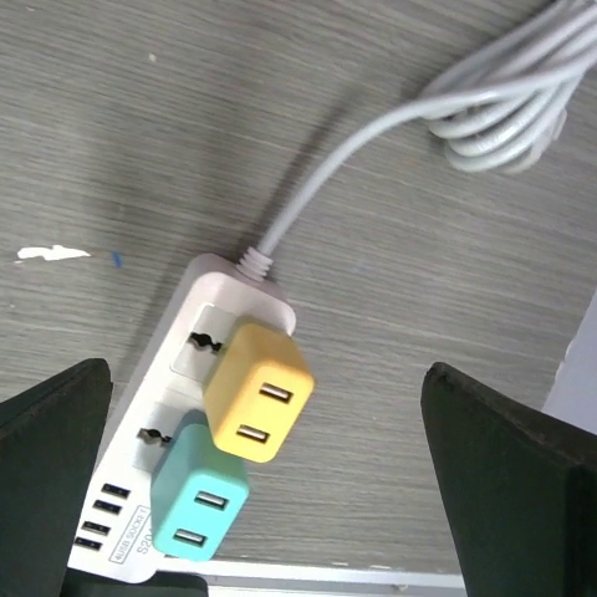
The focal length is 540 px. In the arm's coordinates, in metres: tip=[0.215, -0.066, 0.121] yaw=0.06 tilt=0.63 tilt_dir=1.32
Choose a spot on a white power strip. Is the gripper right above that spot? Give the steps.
White power strip: at (220, 295)
Spot straight below the gripper: (223, 298)
Gap right in the image ≈ -0.001 m
Gap up in the image ≈ 0.001 m
Image right, in the arm's axes = (cos(yaw), sin(yaw)) = (cos(0.06), sin(0.06)) = (0.998, 0.060)
Image up, in the arm's axes = (-sin(yaw), cos(yaw)) = (-0.060, 0.998)
Move = gap right × image right + gap up × image up = -0.001 × (0.998, 0.060) + 0.001 × (-0.060, 0.998) = (-0.001, 0.001) m
New position = tip + move = (0.215, -0.066) + (-0.001, 0.001) = (0.214, -0.065) m
Length of the move = √((-0.001)² + 0.001²) = 0.001 m
Lined up (within 0.02 m)? 0.001 < 0.02, so yes
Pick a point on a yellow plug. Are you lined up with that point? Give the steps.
Yellow plug: at (260, 396)
Spot straight below the gripper: (223, 298)
Gap right in the image ≈ 0.007 m
Gap up in the image ≈ -0.024 m
Image right, in the arm's axes = (cos(yaw), sin(yaw)) = (cos(0.06), sin(0.06)) = (0.998, 0.060)
Image up, in the arm's axes = (-sin(yaw), cos(yaw)) = (-0.060, 0.998)
Move = gap right × image right + gap up × image up = 0.007 × (0.998, 0.060) + (-0.024) × (-0.060, 0.998) = (0.008, -0.024) m
New position = tip + move = (0.215, -0.066) + (0.008, -0.024) = (0.223, -0.090) m
Length of the move = √(0.008² + (-0.024)²) = 0.025 m
Lined up (within 0.02 m)? 0.025 ≥ 0.02, so no
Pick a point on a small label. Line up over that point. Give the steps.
Small label: at (124, 547)
Spot straight below the gripper: (223, 298)
Gap right in the image ≈ -0.049 m
Gap up in the image ≈ -0.120 m
Image right, in the arm's axes = (cos(yaw), sin(yaw)) = (cos(0.06), sin(0.06)) = (0.998, 0.060)
Image up, in the arm's axes = (-sin(yaw), cos(yaw)) = (-0.060, 0.998)
Move = gap right × image right + gap up × image up = -0.049 × (0.998, 0.060) + (-0.120) × (-0.060, 0.998) = (-0.042, -0.123) m
New position = tip + move = (0.215, -0.066) + (-0.042, -0.123) = (0.173, -0.189) m
Length of the move = √((-0.042)² + (-0.123)²) = 0.130 m
Lined up before moving (within 0.02 m)? 0.130 ≥ 0.02, so no
